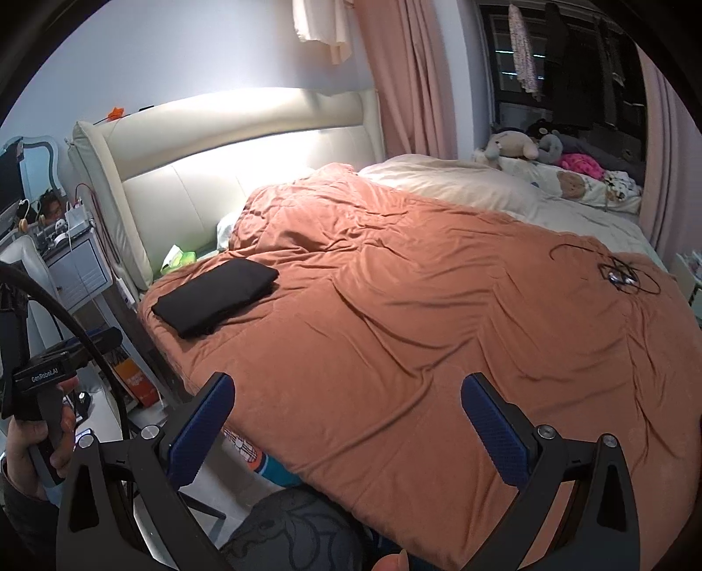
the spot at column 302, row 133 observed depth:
47.0 in
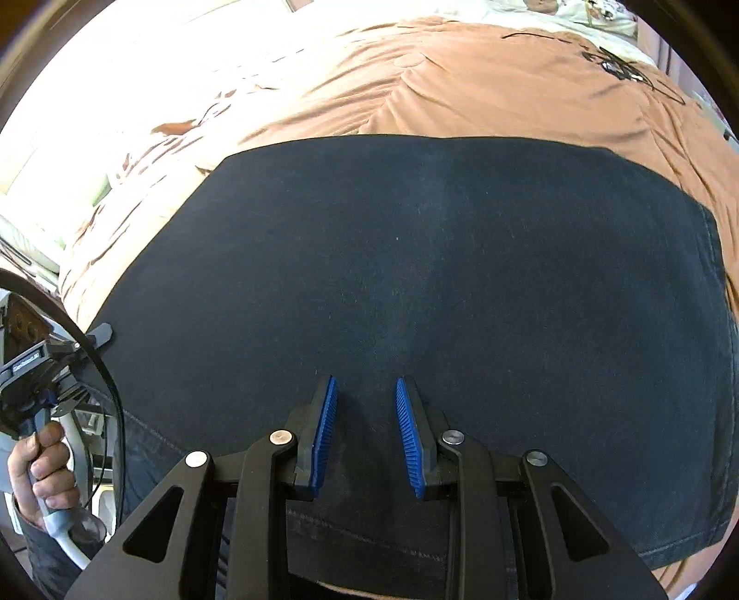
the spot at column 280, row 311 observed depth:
5.5 in
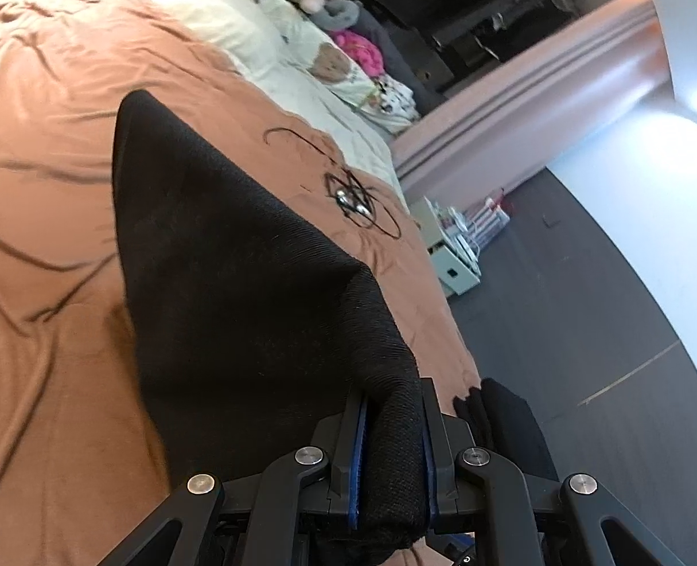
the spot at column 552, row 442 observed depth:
48.3 in
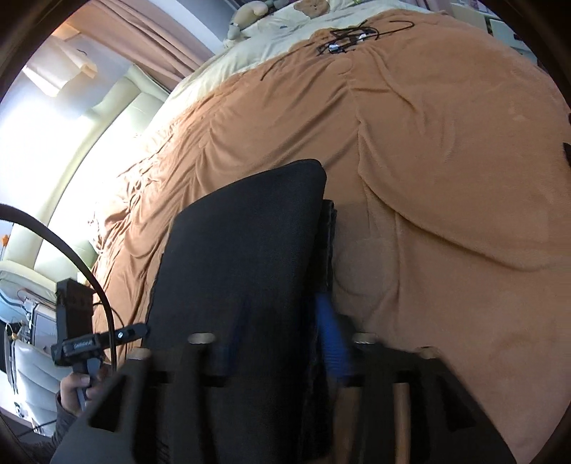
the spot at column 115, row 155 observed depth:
43.1 in
